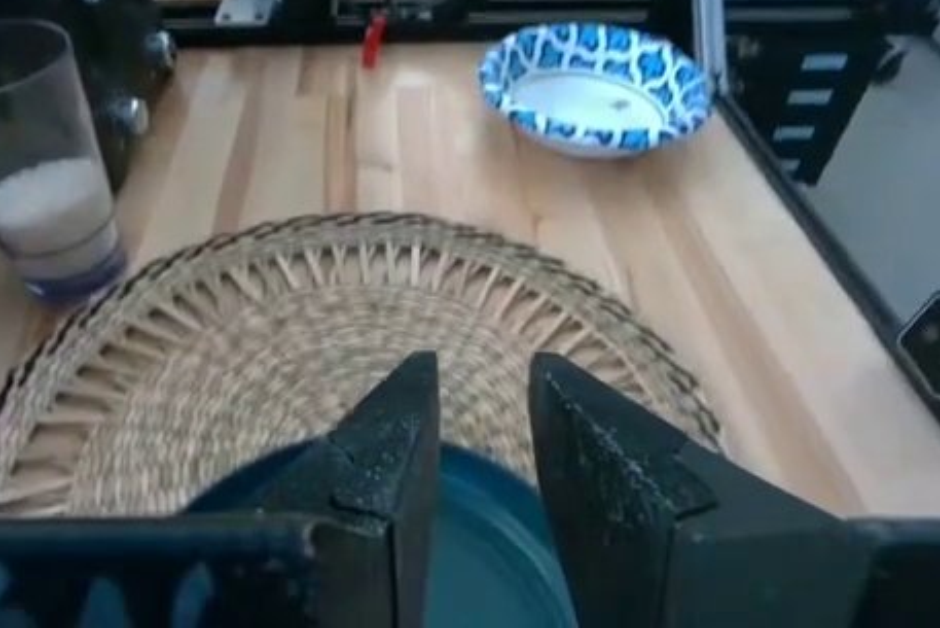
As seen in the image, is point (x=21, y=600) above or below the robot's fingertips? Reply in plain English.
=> Point (x=21, y=600) appears below the robot's fingertips in the image.
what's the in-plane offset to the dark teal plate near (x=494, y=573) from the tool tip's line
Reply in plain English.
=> Approximately 1 in right and 6 in down.
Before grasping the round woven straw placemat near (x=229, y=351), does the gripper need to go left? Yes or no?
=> Yes
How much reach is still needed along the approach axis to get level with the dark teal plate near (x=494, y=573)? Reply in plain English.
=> 5 in along the approach axis.
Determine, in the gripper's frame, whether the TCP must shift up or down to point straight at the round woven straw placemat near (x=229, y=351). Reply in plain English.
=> It's down.
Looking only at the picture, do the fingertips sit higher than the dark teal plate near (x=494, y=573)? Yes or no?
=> Yes.
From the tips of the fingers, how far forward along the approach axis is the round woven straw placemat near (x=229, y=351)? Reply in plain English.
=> Something like 9 in.
